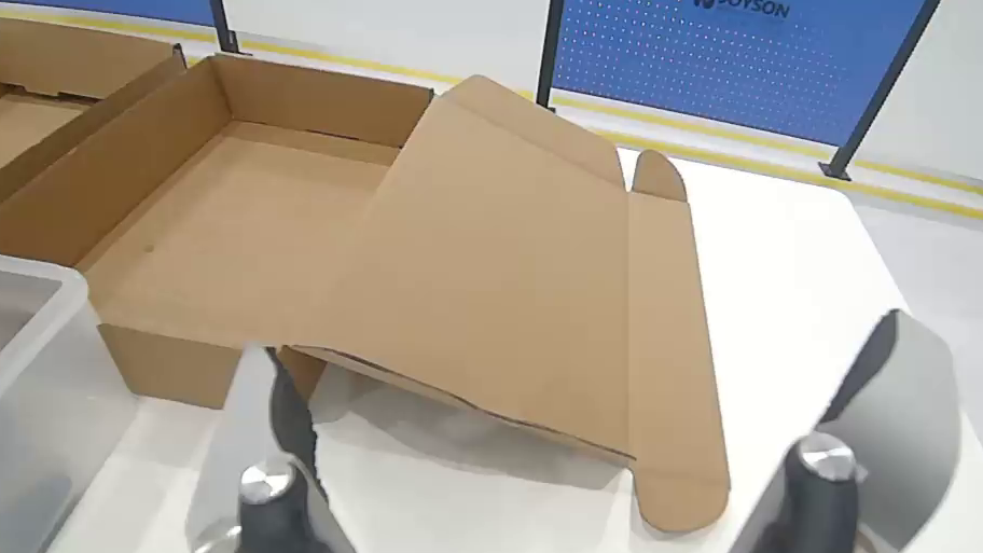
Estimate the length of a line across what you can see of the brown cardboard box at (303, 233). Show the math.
True size ≈ 48.0 cm
Opposite edges: (50, 167), (708, 340)
Apparent size = √((708 − 50)² + (340 − 167)²) = 680 px
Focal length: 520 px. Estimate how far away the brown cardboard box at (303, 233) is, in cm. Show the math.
Depth = focal length × true size / apparent size = 520 × 48.0 / 680 = 36.7 cm
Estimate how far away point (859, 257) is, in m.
0.509
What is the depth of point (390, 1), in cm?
217.5
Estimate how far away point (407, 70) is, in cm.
237.1
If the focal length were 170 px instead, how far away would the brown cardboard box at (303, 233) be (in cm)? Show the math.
Depth = focal length × true size / apparent size = 170 × 48.0 / 680 = 12.0 cm
